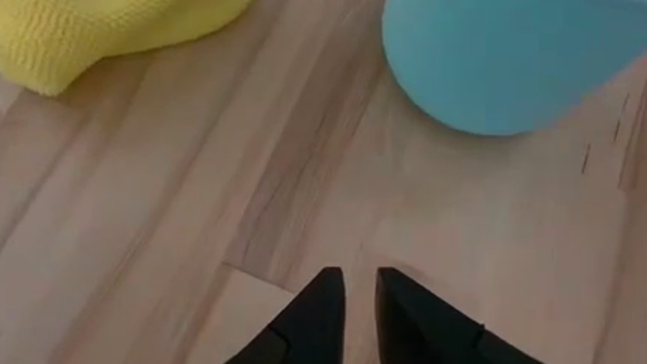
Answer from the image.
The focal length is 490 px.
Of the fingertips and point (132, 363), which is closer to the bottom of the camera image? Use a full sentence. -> Point (132, 363) is nearer the bottom of the camera image than the fingertips.
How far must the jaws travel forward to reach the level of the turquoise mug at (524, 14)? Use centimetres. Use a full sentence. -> The forward offset of the turquoise mug at (524, 14) from the gripper's fingertips along the approach axis is 3.5 centimetres.
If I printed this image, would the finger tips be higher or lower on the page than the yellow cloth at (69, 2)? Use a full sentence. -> The finger tips are lower in the image.
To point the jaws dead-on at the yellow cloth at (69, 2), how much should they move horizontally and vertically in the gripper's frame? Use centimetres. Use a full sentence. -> The alignment correction needed for the yellow cloth at (69, 2) in gripper coordinates is 8.3 centimetres left and 6.5 centimetres up.
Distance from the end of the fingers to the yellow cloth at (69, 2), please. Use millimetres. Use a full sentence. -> The straight-line distance between the gripper tips and the yellow cloth at (69, 2) is 118 millimetres.
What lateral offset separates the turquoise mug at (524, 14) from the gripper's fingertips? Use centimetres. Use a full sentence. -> Lining my fingers up with the turquoise mug at (524, 14) takes a sideways move of 4.1 centimetres right.
